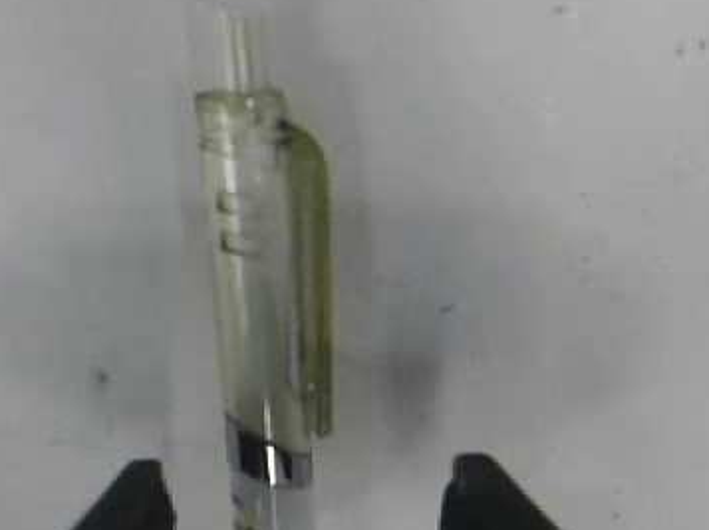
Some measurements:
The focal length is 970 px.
the yellowish pen at x=265, y=439 alignment move from the tool axis ... Left 0.005 meters, up 0.001 meters
depth reading for the yellowish pen at x=265, y=439 ... 0.128 meters
